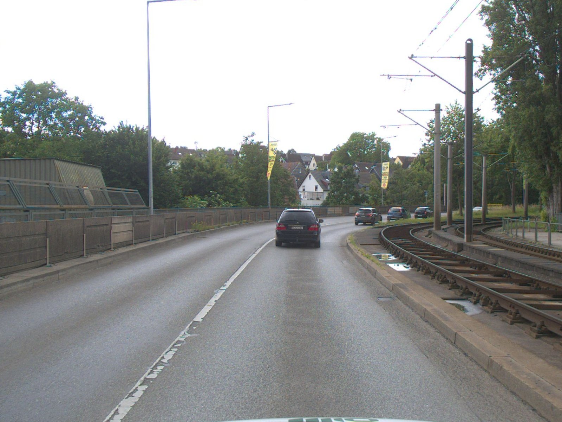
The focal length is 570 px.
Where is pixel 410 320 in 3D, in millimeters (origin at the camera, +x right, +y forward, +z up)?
(1820, 7930, -1463)

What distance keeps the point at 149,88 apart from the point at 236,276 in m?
16.1

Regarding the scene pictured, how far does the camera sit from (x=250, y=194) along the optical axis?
205ft

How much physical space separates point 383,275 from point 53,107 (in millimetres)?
43318

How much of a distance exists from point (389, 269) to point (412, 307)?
13.4 ft

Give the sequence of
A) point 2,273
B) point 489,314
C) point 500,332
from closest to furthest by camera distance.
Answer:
point 500,332 → point 489,314 → point 2,273

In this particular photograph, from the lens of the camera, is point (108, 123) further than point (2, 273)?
Yes

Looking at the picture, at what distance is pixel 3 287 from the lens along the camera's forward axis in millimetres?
9241

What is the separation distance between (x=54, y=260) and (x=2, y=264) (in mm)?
2252

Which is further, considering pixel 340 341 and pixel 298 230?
pixel 298 230

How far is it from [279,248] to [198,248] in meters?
3.22

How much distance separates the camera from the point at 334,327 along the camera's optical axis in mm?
7411

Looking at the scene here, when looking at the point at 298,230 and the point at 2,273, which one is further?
the point at 298,230

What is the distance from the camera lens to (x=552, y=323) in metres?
6.46

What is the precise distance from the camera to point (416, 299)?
894cm

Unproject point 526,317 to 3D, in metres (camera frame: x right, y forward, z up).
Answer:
(3.11, 7.07, -1.29)

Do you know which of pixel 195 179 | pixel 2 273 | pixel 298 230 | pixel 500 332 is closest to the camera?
pixel 500 332

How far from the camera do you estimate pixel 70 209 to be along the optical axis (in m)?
17.4

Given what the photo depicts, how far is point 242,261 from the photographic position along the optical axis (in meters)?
16.4

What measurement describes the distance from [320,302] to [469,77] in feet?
44.8

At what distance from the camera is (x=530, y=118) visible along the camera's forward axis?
38.7m

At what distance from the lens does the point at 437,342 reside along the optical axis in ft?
21.6

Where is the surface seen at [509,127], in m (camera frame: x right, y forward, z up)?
(16.77, 41.02, 5.82)
